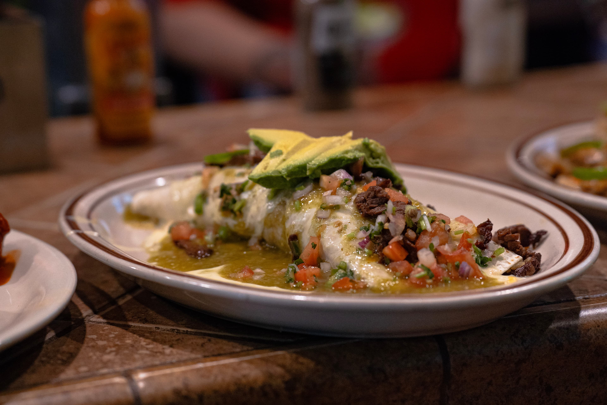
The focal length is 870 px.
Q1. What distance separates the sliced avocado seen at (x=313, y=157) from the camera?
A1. 52.3 centimeters

